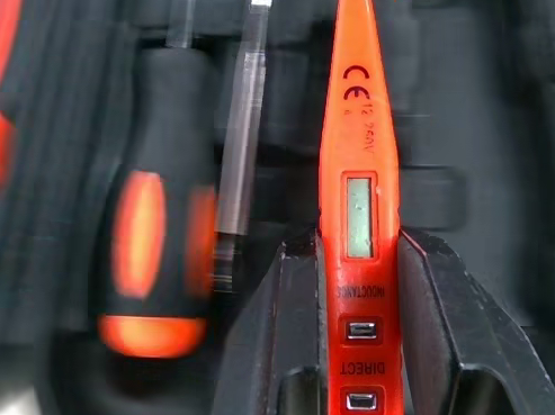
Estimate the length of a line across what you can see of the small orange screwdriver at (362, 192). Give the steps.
Real span ≈ 1.7 cm
Opposite edges: (320, 194), (399, 192)
Apparent span = √((399 − 320)² + (194 − 192)²) = 79 px
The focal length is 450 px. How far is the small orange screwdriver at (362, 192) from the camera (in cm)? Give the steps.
Depth = focal length × real span / apparent span = 450 × 1.7 / 79 = 9.7 cm
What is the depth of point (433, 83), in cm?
12.9
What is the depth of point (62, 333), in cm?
10.4
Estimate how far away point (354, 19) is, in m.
0.11
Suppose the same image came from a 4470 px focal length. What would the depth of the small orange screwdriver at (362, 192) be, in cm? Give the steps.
Depth = focal length × real span / apparent span = 4470 × 1.7 / 79 = 96.2 cm
